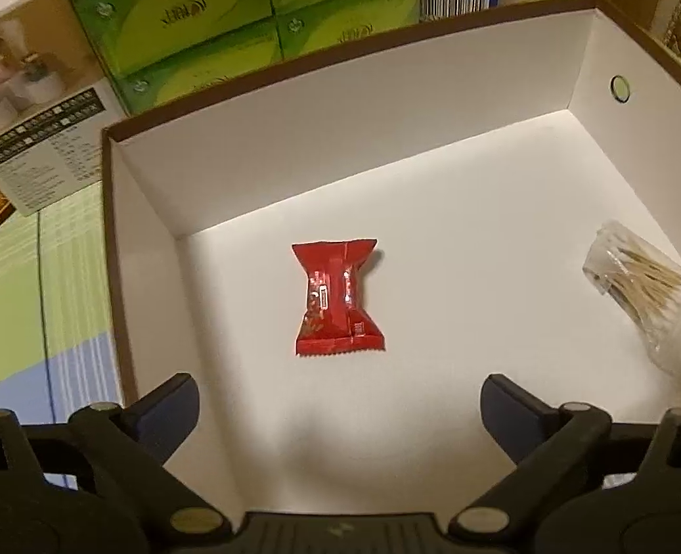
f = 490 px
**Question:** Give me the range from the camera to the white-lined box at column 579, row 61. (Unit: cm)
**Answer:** 30.5

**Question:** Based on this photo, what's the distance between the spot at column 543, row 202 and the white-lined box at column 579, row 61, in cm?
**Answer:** 11.2

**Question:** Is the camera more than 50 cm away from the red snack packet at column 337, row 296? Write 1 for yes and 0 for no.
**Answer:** 0

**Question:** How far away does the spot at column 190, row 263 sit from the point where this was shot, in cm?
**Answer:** 32.2

